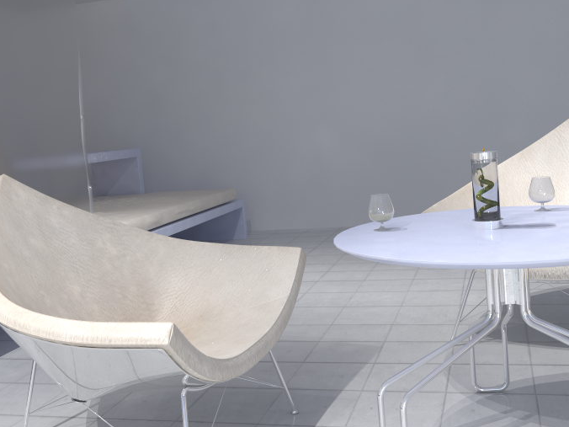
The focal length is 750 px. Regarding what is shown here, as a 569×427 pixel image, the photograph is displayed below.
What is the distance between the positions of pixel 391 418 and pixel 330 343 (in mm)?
755

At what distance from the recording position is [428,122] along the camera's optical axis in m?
5.60

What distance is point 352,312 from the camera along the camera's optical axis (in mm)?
3254

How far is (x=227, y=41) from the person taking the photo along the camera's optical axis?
5.92 m

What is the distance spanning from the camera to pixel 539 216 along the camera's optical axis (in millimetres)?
1944

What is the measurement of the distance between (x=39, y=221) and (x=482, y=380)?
1393mm

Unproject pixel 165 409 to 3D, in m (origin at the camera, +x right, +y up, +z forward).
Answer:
(-0.36, -0.59, 2.28)

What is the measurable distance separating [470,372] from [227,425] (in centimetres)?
80

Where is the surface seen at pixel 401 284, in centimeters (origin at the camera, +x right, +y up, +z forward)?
(57, -35, 371)

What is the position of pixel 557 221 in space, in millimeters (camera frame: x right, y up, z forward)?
(666, -20, 1839)

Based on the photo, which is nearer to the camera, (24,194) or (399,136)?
(24,194)

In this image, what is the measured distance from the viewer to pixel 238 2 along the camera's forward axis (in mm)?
5856

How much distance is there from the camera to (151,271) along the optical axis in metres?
2.21

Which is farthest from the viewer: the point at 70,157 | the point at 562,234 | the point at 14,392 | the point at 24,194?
the point at 70,157

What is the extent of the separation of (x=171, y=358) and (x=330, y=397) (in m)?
0.94

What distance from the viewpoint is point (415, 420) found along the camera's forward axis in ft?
6.74

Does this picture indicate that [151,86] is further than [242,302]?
Yes

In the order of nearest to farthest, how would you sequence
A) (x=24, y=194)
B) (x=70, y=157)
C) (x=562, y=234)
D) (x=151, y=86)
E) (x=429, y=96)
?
1. (x=562, y=234)
2. (x=24, y=194)
3. (x=70, y=157)
4. (x=429, y=96)
5. (x=151, y=86)

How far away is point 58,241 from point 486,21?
421 centimetres

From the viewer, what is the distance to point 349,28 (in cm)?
565

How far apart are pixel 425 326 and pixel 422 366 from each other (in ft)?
1.57

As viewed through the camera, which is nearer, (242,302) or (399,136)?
(242,302)

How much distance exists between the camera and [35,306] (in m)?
1.79
